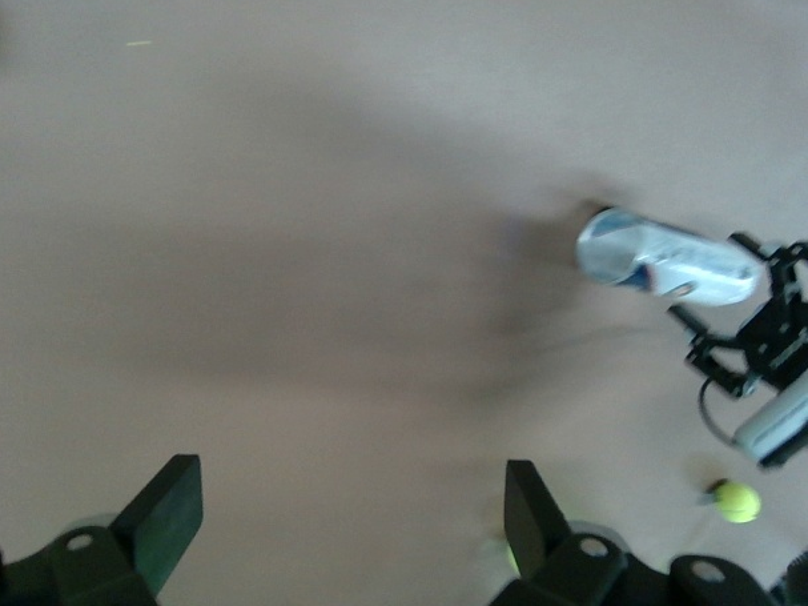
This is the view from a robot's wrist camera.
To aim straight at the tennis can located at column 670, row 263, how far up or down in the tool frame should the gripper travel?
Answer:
Up: 6.1 centimetres
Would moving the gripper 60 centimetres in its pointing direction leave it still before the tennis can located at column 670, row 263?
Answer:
Nope
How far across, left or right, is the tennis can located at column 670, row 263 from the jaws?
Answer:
Right: 27.6 centimetres
